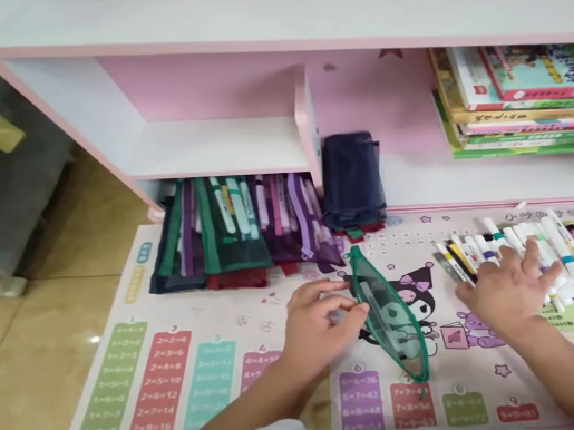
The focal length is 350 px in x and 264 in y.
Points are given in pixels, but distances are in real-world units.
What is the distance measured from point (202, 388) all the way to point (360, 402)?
18.7 cm

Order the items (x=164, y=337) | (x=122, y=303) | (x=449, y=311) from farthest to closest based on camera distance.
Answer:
(x=122, y=303), (x=164, y=337), (x=449, y=311)

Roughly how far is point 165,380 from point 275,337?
0.138 metres

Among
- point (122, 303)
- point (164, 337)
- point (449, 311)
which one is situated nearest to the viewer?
point (449, 311)

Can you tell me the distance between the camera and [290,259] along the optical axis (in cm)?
48.0

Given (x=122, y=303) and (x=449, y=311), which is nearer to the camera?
(x=449, y=311)

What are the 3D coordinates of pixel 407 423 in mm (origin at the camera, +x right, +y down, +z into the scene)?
(128, 303, 317)

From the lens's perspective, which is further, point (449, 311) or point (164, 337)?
point (164, 337)

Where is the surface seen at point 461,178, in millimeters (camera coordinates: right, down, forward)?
(303, -90, 574)

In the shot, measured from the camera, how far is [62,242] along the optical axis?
1.461m

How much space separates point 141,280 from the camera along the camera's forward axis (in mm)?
531

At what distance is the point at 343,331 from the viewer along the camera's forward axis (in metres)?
0.331

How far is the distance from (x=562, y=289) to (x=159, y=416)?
522 mm

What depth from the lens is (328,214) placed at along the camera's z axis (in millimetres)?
485

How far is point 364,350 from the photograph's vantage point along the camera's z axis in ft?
1.281

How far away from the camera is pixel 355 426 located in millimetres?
330

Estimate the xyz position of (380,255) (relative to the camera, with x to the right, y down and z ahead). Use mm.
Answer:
(136, 75, 487)

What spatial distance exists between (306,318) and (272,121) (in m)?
0.410

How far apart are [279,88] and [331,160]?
0.143 meters

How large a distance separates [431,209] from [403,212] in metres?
0.045

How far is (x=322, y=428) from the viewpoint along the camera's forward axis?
336mm

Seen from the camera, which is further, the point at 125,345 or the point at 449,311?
the point at 125,345

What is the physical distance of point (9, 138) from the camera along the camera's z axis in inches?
48.75
